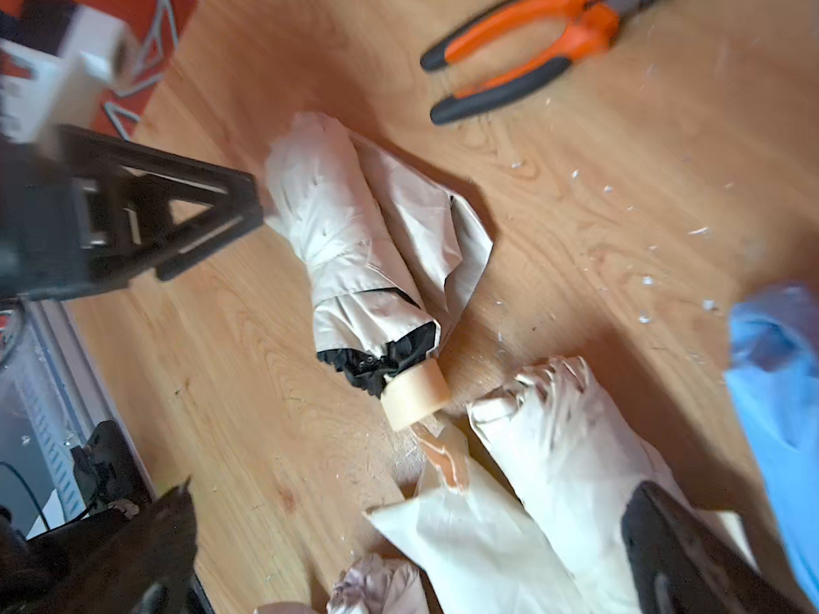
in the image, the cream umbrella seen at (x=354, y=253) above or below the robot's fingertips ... Above.
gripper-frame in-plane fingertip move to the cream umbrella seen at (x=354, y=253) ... Left: 3.6 centimetres / down: 2.3 centimetres.
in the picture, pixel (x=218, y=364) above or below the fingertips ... Above.
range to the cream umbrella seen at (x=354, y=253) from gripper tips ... 16.6 centimetres.
